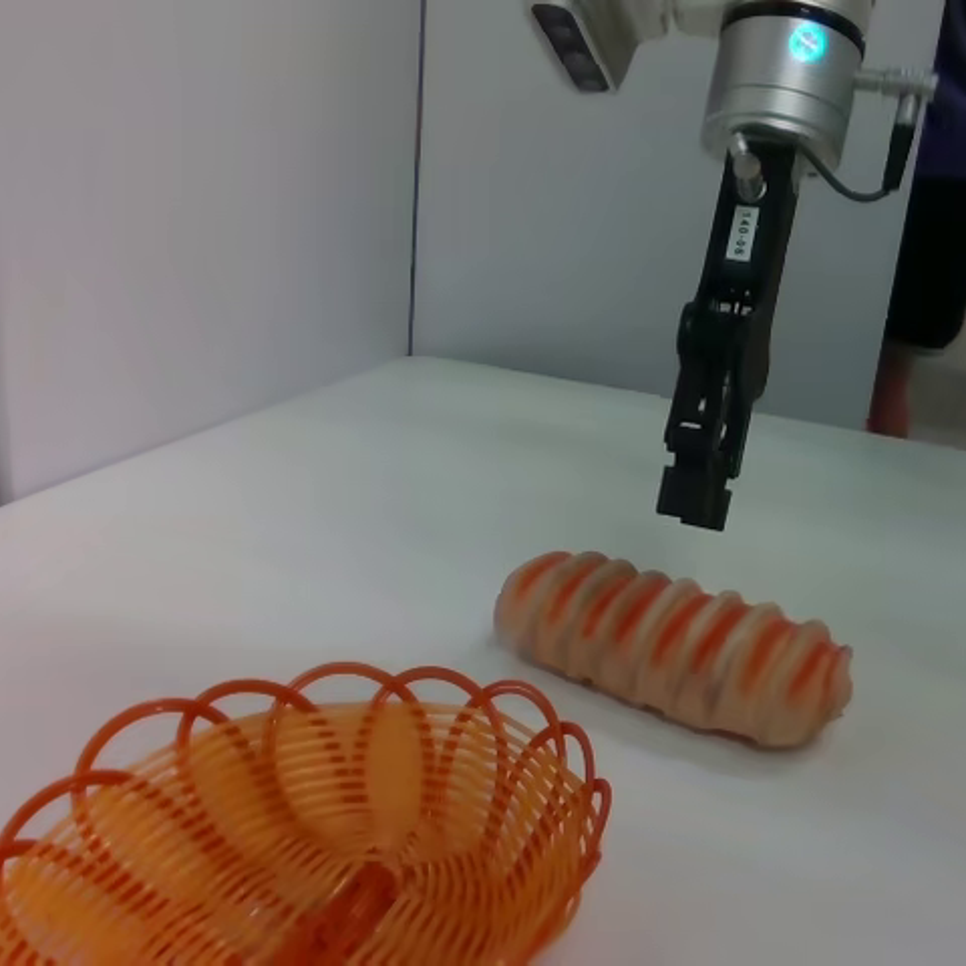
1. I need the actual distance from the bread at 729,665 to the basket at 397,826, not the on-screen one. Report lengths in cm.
13.1 cm.
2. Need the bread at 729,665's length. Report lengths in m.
0.140 m.
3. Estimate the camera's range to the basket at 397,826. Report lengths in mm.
359 mm.
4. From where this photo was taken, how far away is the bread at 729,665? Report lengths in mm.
430 mm.
